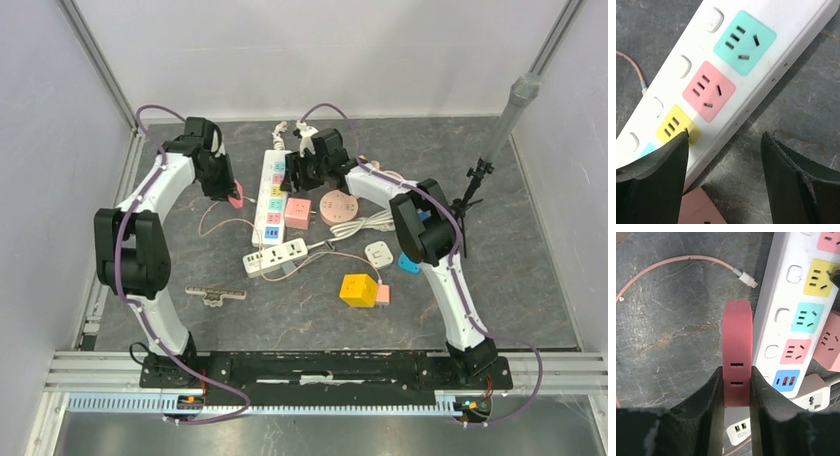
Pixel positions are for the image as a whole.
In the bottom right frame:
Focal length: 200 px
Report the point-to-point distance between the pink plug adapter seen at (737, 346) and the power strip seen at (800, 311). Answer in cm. 12.7 centimeters
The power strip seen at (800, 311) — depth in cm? Around 20.6 centimeters.
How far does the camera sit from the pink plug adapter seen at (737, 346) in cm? It's about 10.6 centimeters away.
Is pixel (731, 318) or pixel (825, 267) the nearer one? Pixel (731, 318) is in front.
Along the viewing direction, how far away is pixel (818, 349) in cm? Approximately 23.6 centimeters.
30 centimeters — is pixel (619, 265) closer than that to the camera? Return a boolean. true
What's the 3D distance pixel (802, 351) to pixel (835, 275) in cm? Around 8.9 centimeters.
